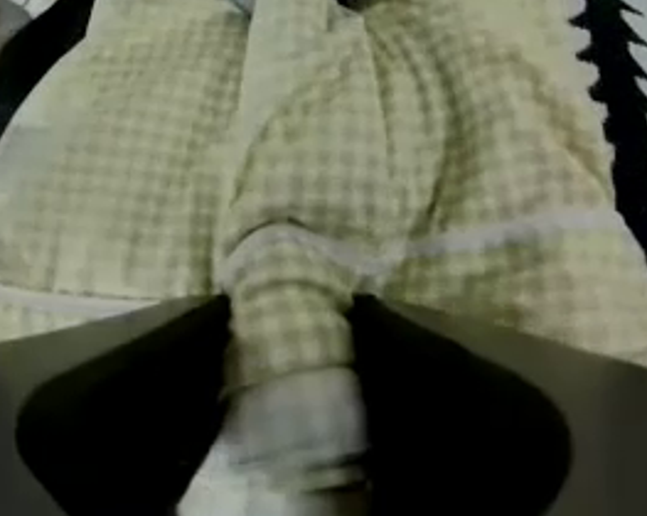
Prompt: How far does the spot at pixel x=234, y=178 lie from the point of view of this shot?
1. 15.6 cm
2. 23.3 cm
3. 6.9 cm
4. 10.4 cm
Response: 4

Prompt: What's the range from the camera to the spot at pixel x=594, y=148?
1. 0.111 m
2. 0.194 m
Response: 1

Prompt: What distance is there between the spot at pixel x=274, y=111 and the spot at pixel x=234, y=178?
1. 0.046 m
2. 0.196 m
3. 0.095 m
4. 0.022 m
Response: 4

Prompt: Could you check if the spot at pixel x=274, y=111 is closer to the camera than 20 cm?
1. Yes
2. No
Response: 1

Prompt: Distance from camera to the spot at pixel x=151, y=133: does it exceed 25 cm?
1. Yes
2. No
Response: 2

